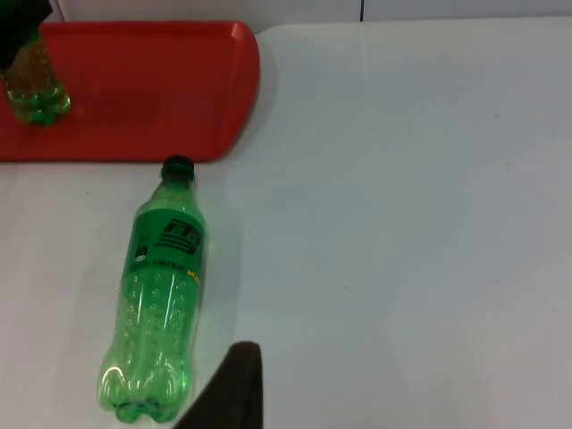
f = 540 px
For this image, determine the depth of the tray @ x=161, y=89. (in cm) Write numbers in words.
Sixty-five centimetres.

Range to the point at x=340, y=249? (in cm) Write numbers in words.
Forty-nine centimetres.

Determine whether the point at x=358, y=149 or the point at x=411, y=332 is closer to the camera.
The point at x=411, y=332.

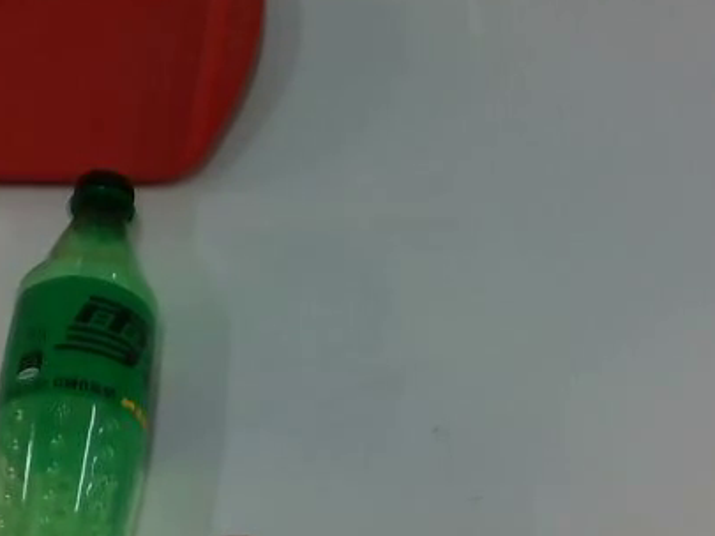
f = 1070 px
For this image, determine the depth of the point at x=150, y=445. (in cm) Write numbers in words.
Forty-six centimetres.

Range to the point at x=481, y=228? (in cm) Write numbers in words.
Fifty-five centimetres.

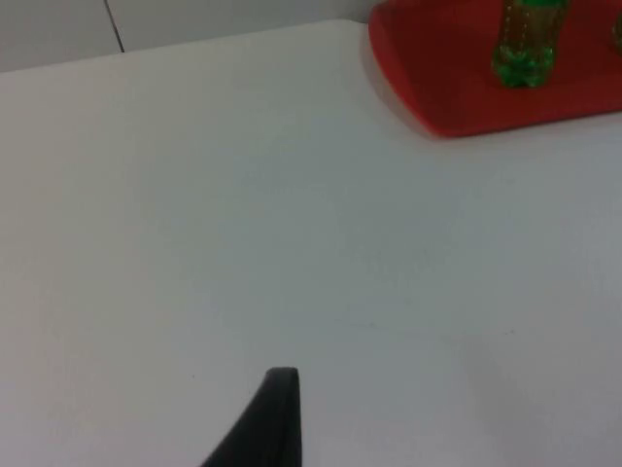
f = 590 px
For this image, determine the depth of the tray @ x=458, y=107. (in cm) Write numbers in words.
Sixty-two centimetres.

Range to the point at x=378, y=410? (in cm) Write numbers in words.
Forty-two centimetres.

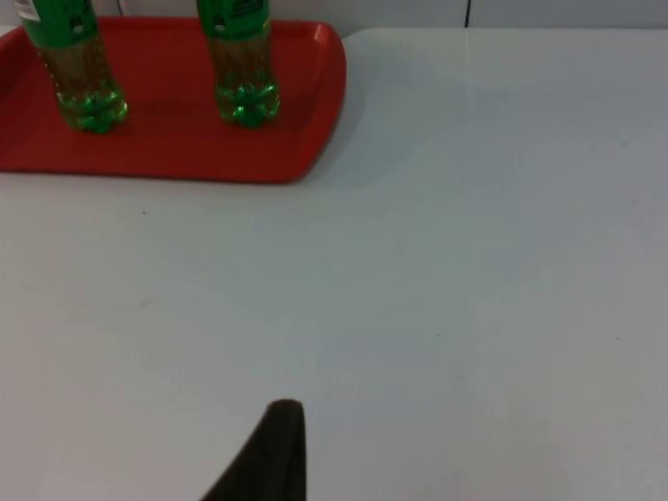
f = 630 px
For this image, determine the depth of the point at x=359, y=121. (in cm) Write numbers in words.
Sixty-three centimetres.

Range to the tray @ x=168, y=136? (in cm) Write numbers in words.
Sixty-two centimetres.

